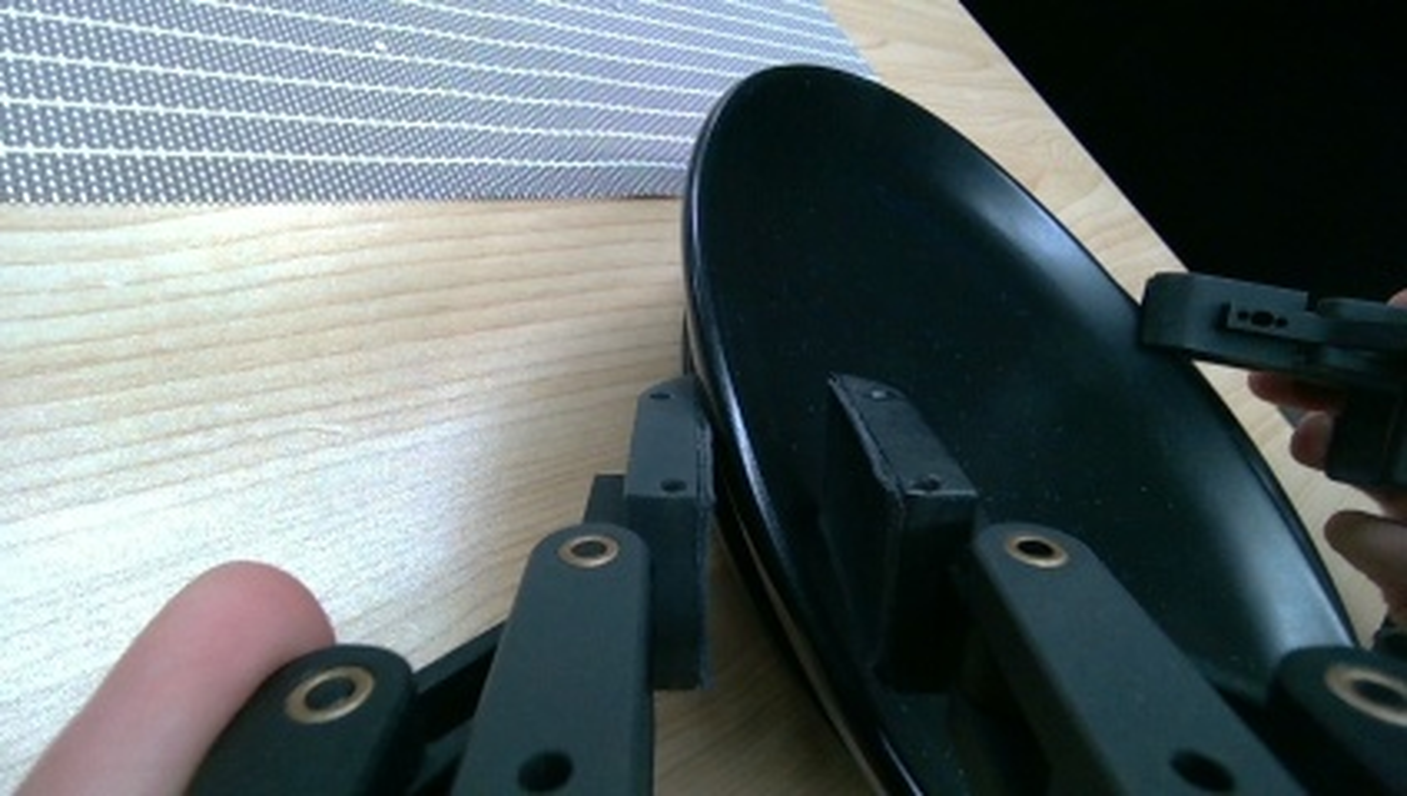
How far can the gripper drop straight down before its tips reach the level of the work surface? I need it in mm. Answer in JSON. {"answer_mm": 52}
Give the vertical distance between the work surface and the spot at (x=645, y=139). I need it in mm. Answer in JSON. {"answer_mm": 0}
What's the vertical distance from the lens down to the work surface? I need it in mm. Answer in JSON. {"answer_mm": 133}
